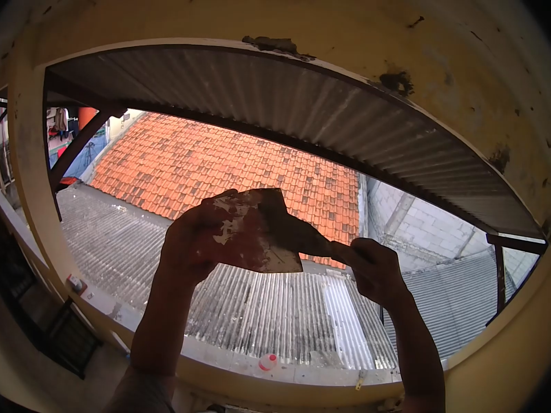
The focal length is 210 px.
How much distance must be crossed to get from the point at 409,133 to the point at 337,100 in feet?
0.945

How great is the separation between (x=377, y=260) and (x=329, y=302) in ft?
10.267

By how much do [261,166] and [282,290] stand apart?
3006 millimetres

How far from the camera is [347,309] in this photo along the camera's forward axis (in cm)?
292.8

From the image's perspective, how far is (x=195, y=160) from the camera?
15.953ft

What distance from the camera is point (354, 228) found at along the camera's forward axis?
15.239 feet

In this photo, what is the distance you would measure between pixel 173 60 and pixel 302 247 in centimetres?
73.8

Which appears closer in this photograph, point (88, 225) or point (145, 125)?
point (88, 225)

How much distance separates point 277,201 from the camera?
0.332 meters

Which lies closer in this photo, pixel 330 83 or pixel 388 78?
pixel 388 78

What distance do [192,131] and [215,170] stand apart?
1793 mm

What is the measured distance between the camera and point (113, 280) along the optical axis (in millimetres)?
1997

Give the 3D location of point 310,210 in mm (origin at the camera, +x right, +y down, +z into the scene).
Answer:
(762, 93, 4672)

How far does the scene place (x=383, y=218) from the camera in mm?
4804

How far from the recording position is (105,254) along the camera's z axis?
7.818 feet

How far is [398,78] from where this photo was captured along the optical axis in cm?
29.5

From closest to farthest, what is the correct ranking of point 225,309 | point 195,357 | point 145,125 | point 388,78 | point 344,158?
1. point 388,78
2. point 195,357
3. point 344,158
4. point 225,309
5. point 145,125

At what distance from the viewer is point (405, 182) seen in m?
1.203

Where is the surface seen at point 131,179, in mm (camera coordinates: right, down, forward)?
(-3307, -616, 4085)

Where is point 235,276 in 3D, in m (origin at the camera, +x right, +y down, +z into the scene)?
(-0.630, 1.106, 3.197)

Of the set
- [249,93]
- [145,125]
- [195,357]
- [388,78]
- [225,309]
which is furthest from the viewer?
[145,125]

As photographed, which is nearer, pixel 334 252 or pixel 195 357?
pixel 334 252

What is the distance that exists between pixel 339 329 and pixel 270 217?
299.2cm
